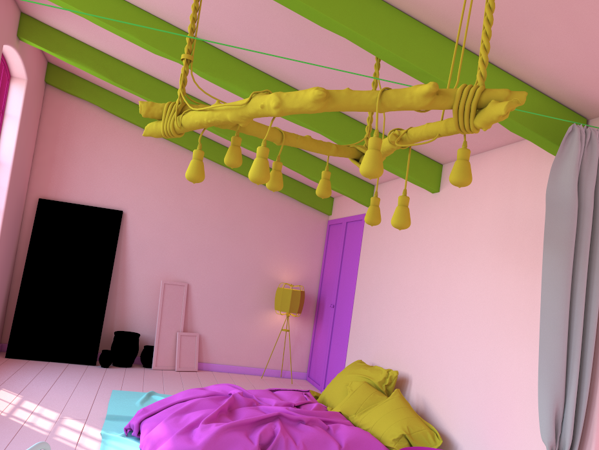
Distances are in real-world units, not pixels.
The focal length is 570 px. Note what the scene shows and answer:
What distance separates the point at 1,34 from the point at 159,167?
3055mm

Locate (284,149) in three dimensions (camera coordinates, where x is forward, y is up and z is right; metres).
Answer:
(7.24, 0.96, -0.18)

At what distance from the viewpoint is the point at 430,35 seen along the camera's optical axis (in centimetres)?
355

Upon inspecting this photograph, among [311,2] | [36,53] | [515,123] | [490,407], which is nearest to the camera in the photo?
[311,2]

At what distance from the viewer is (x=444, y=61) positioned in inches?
140

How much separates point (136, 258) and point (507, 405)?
19.5 ft

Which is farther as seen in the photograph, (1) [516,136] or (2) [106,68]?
(2) [106,68]

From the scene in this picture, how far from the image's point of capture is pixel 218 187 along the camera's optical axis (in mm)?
8885

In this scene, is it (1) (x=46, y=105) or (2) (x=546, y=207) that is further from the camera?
(1) (x=46, y=105)

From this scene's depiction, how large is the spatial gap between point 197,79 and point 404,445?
14.0ft

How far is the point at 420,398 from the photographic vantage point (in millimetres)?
5421

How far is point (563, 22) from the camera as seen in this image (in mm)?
3015

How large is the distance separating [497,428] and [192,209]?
5786 mm

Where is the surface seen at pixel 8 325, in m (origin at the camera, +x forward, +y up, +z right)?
(8.05, -1.41, -4.08)

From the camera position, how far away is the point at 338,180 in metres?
7.40

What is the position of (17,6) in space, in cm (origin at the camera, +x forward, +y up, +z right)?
(640, 240, -310)

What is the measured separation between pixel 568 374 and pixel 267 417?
233 centimetres

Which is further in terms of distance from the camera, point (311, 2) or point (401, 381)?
point (401, 381)

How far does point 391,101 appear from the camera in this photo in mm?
2432

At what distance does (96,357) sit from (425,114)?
18.6 feet

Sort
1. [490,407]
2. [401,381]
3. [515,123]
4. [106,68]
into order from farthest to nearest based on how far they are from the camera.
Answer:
[106,68] → [401,381] → [490,407] → [515,123]

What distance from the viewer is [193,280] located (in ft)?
28.6

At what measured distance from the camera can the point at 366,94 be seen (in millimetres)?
2455
